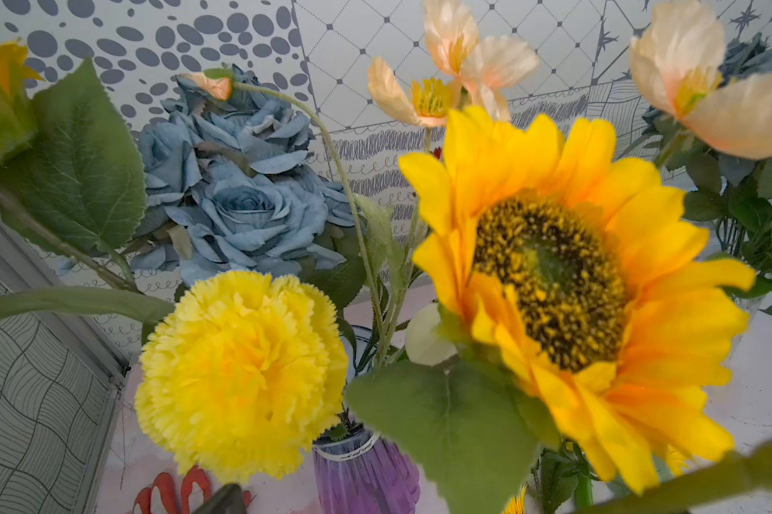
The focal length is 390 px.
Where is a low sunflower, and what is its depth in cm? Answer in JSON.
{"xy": [529, 295], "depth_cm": 10.2}
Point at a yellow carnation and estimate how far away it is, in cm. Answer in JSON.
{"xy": [245, 361], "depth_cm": 14.8}
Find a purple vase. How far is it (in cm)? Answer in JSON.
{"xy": [369, 492], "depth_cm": 34.7}
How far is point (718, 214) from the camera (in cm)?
38.9
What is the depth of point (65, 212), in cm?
19.0
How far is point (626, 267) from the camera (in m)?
0.11
